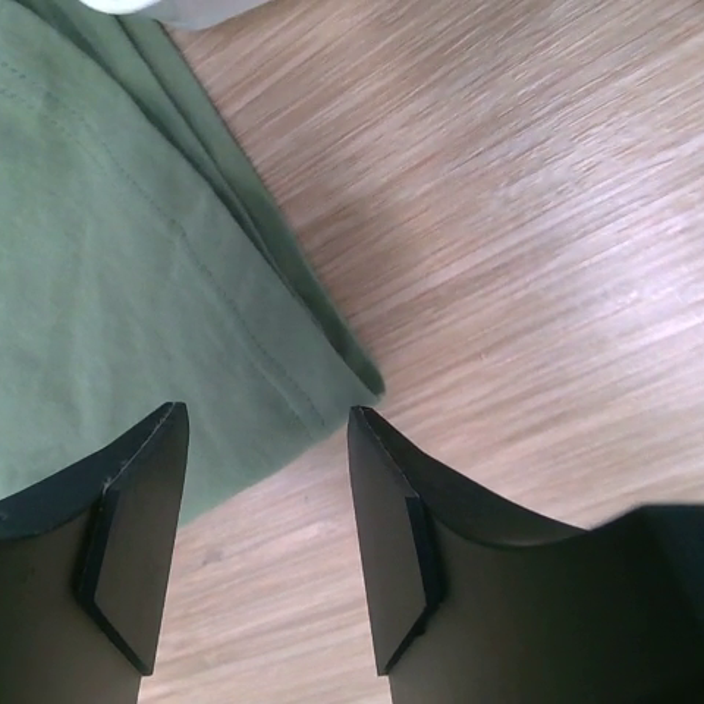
How far do I shift left or right to line up with the green cloth at pixel (49, 253)? [centimetres] Positive means right.
Answer:
-7.2
What's the along-axis gap between the gripper tips and the green cloth at pixel (49, 253)? [centimetres]
Answer:
6.3
